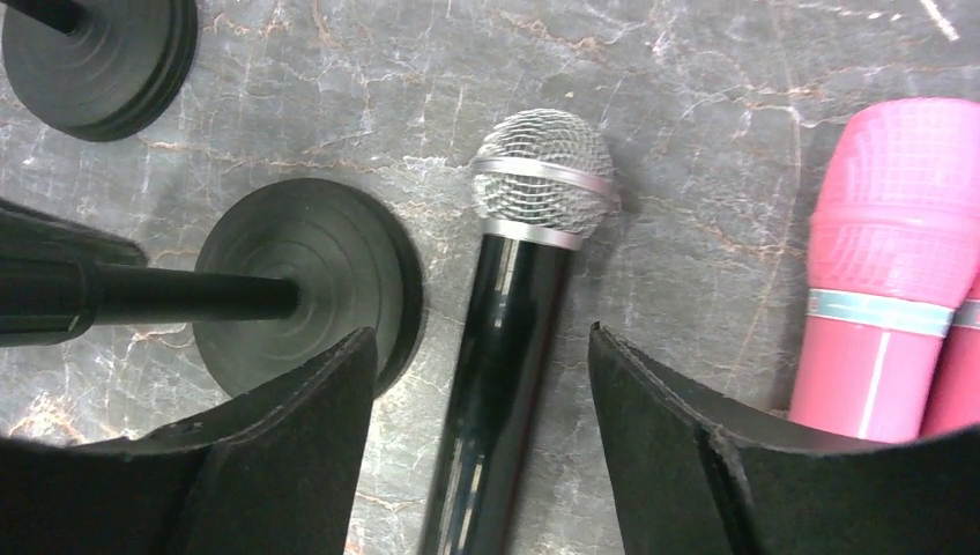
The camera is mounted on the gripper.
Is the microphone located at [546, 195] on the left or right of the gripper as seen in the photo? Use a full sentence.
Relative to my fingers, the microphone located at [546, 195] is on my right.
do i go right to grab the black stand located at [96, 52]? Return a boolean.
False
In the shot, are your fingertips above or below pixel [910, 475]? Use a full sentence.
The fingertips appear above pixel [910, 475] in the shot.
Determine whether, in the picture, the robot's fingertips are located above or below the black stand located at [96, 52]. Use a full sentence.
In the picture, the robot's fingertips are below the black stand located at [96, 52].
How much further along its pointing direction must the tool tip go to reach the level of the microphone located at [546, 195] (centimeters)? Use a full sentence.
Only counting the approach direction, the microphone located at [546, 195] is forward of the fingertip plane by 4.3 centimeters.
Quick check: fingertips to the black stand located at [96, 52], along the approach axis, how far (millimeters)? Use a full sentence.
To be level with the black stand located at [96, 52], the gripper must still advance 160 millimeters.
